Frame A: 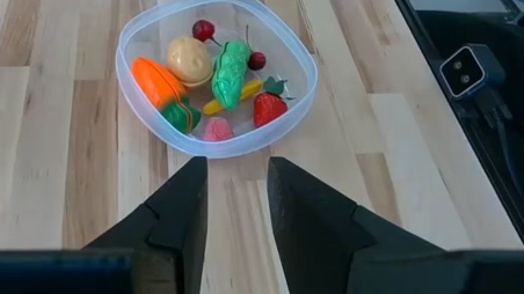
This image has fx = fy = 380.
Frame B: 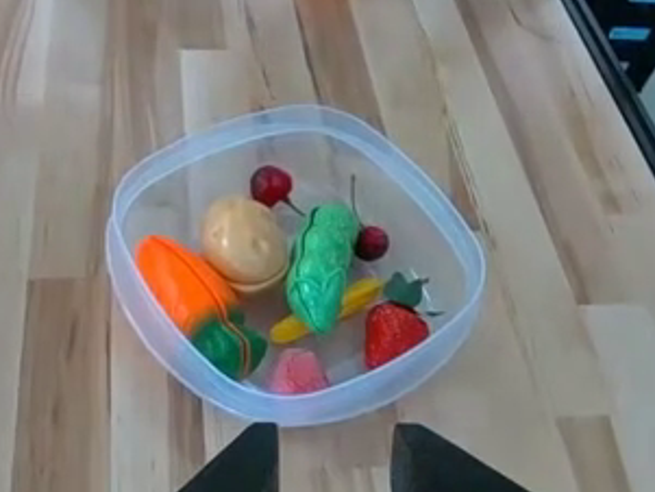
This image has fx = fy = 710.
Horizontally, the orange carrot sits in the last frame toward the left.
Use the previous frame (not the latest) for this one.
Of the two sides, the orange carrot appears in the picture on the left.
